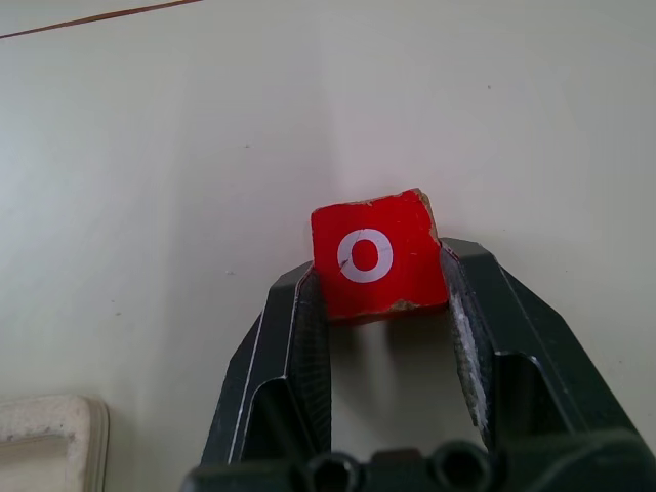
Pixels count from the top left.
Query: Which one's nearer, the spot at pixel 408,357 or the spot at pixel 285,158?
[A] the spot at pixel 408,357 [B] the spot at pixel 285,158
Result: [A] the spot at pixel 408,357
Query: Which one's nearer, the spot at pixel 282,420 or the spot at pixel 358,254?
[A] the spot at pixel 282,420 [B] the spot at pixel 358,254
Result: [A] the spot at pixel 282,420
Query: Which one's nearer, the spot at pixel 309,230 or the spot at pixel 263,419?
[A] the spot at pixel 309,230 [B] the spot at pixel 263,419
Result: [B] the spot at pixel 263,419
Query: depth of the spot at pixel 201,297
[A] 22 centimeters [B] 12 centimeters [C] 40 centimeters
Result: [B] 12 centimeters
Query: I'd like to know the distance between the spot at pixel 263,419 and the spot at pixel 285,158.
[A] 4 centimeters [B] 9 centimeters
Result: [B] 9 centimeters
